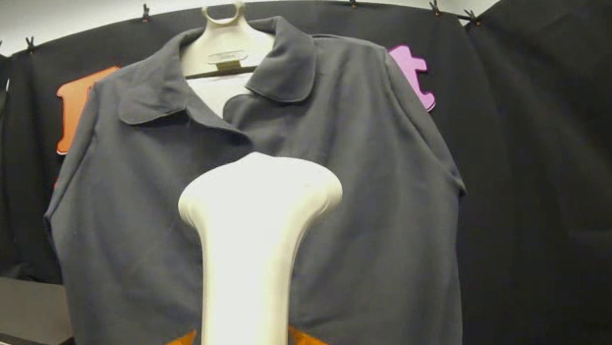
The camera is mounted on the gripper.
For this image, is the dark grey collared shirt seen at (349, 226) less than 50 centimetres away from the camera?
Yes.

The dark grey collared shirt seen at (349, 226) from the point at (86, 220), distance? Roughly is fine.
28 centimetres.

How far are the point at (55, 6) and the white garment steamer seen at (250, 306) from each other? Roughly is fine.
245 centimetres.

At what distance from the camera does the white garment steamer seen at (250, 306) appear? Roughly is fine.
11 centimetres.

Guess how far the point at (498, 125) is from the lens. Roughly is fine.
104 centimetres.

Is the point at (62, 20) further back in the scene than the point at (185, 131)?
Yes.

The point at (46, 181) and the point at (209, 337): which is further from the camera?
The point at (46, 181).

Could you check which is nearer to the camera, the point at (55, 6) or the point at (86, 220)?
The point at (86, 220).

